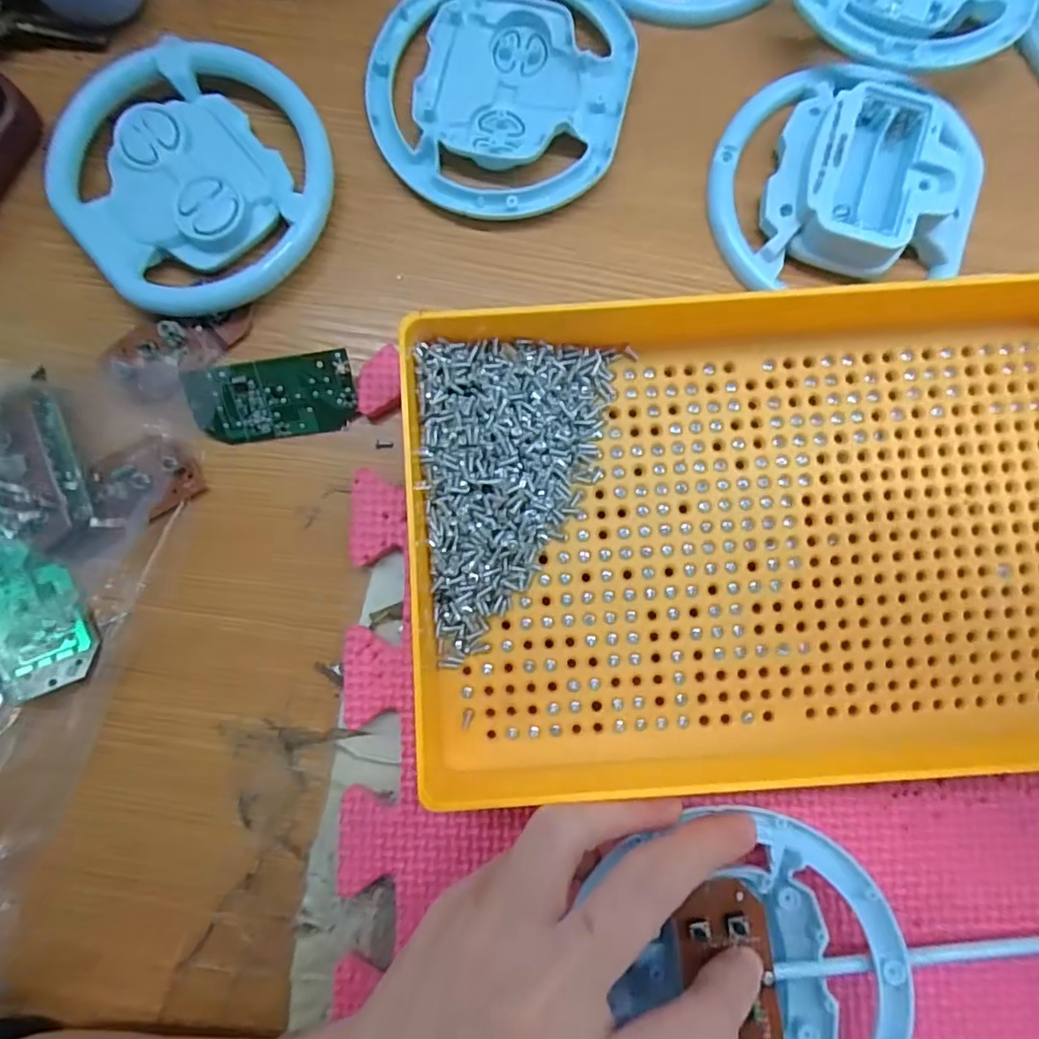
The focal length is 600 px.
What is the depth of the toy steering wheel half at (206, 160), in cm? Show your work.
Opposite edges: (44, 177), (334, 177)
True size ~ 11.0 cm
Apparent size = 334 - 44 = 290 px
Depth = focal length * true size / apparent size = 600 * 11.0 / 290 = 22.8 cm
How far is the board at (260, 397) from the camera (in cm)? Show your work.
Opposite edges: (190, 409), (354, 386)
True size ~ 6.2 cm
Apparent size = sqrt((354 - 190)**2 + (409 - 386)**2) = 166 px
Depth = focal length * true size / apparent size = 600 * 6.2 / 166 = 22.4 cm
